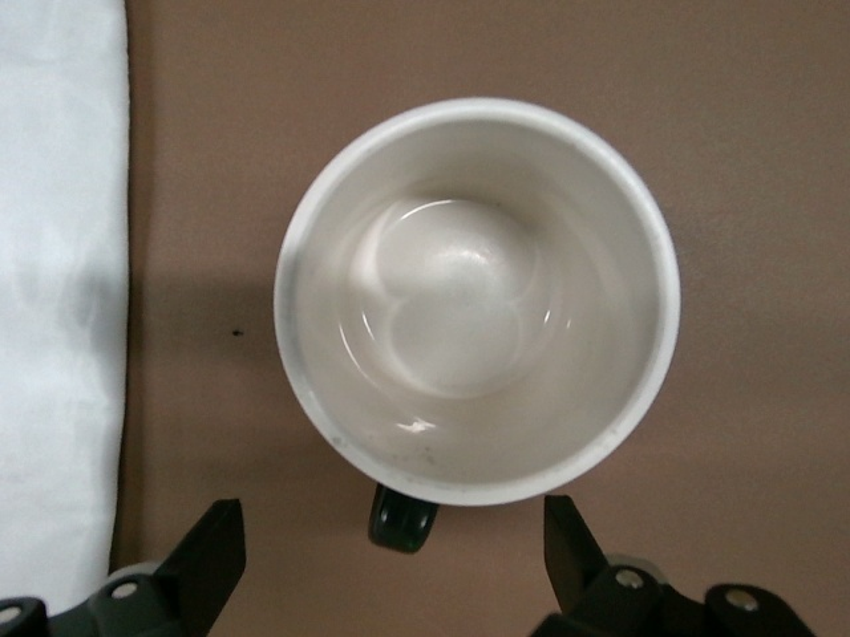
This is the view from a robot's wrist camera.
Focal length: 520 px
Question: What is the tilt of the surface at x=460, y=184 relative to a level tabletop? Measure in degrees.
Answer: 84

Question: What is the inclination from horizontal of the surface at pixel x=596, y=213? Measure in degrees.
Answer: 87

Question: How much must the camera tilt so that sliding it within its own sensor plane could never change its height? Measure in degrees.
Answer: 5

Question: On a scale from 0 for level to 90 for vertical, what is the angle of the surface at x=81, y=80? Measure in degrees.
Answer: 10

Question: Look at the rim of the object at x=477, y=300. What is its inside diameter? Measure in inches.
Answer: 3.4

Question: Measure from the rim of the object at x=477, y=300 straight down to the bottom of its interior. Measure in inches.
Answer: 3.4

